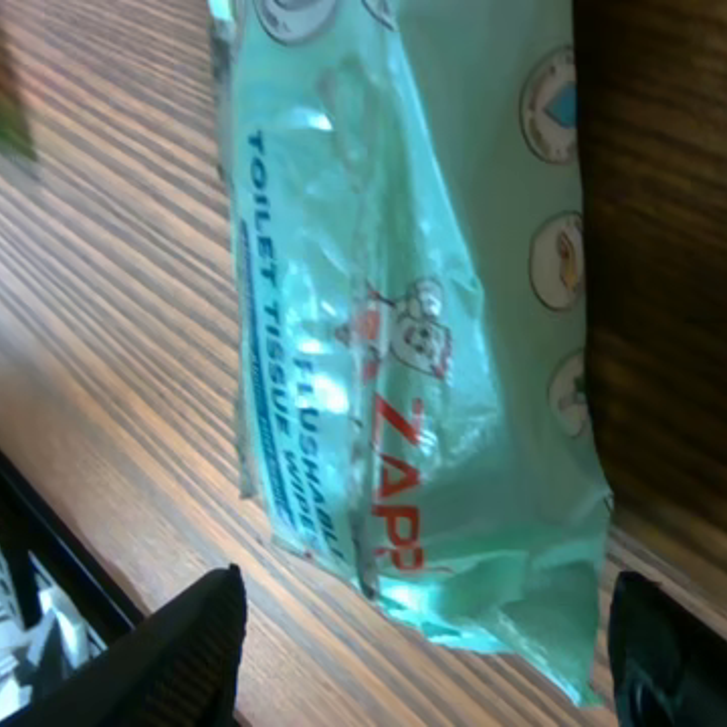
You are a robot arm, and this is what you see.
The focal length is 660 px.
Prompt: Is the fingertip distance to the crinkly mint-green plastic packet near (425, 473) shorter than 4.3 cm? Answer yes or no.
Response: Yes

